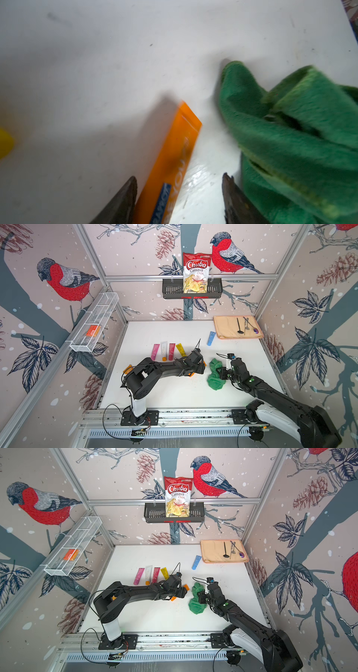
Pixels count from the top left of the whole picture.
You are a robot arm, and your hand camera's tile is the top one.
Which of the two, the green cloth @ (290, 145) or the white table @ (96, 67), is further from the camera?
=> white table
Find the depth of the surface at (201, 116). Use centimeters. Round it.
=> 13
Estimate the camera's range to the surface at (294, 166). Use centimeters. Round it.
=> 8
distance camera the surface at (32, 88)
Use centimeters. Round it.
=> 9
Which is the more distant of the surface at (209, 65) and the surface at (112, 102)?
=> surface at (209, 65)
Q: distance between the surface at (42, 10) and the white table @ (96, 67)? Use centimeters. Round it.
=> 6
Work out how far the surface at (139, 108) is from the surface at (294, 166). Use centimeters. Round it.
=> 12
